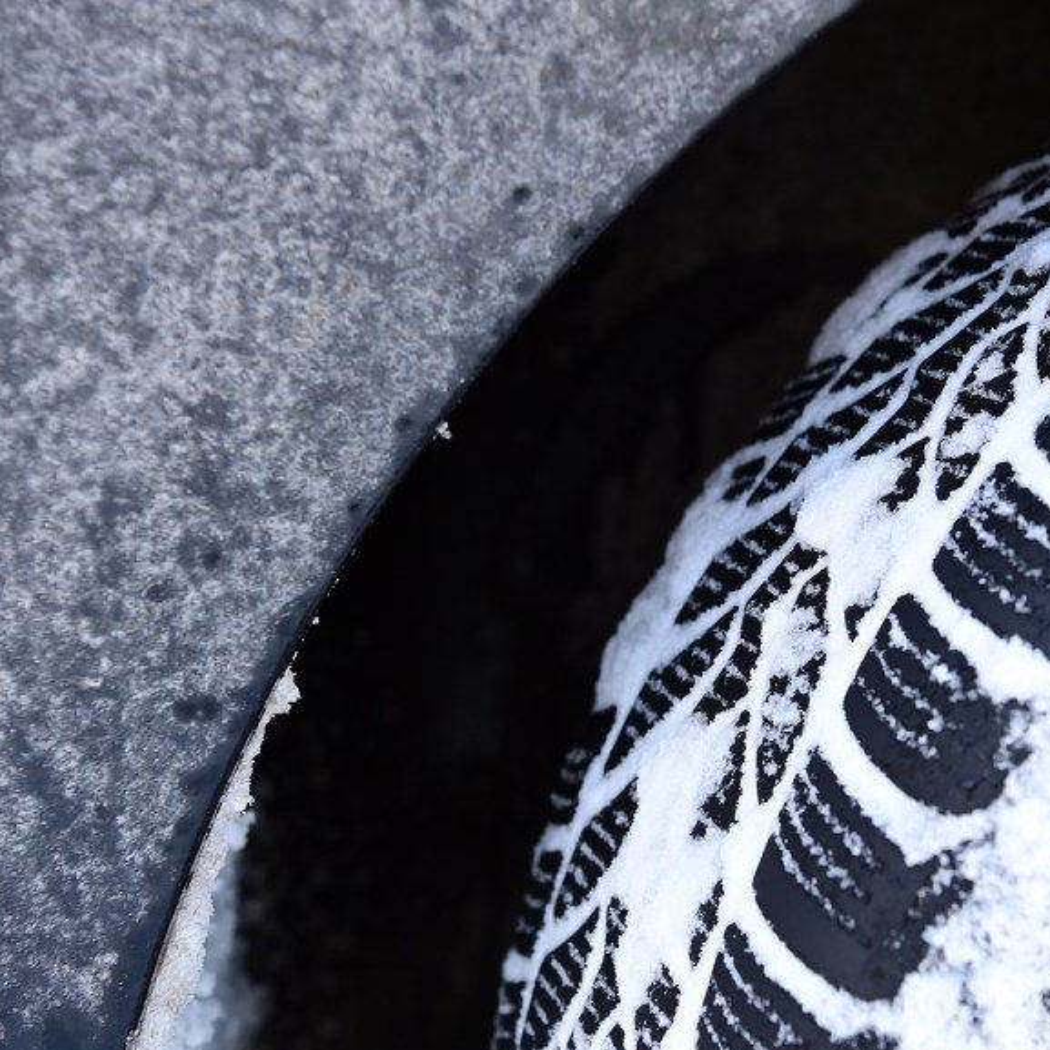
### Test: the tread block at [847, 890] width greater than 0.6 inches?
Yes

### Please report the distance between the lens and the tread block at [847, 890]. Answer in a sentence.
The z-distance from the camera to the tread block at [847, 890] is 31.6 centimetres.

